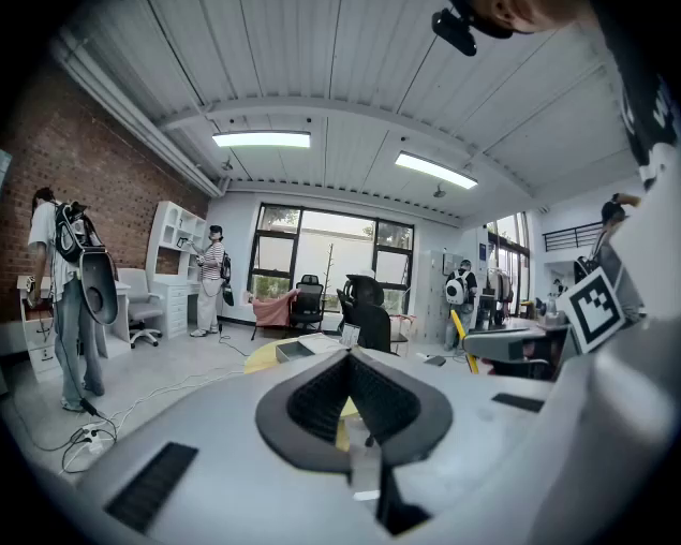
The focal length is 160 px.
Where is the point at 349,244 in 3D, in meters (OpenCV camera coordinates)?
(0.189, -0.629, 3.528)

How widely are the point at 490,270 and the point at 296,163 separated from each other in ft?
18.48

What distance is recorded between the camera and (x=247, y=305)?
10.072ft

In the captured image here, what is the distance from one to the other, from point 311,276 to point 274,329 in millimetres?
1289

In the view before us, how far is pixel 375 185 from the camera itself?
2.83 m

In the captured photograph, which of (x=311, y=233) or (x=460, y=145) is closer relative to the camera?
(x=460, y=145)

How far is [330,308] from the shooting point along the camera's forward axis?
11.186ft

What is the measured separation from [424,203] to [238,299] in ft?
14.69

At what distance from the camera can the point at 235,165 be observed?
2406 millimetres

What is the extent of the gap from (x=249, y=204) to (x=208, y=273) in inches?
71.33

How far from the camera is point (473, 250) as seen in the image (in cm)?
366.9

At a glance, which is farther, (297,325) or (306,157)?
(297,325)

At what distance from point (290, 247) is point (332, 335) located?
205.5 cm

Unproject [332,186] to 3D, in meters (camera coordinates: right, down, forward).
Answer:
(-0.158, -1.768, 3.072)

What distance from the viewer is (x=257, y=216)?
129.60 inches

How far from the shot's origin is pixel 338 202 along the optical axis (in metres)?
3.29

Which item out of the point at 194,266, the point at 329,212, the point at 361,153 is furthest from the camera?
the point at 329,212

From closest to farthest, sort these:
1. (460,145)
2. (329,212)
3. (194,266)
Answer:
(460,145) → (194,266) → (329,212)

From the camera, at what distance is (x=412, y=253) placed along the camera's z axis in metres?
3.65

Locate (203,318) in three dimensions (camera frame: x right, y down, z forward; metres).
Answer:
(-2.173, 0.727, 2.079)

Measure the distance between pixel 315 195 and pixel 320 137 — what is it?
1341 mm

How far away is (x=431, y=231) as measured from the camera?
354.0 centimetres

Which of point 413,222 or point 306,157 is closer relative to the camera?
point 306,157
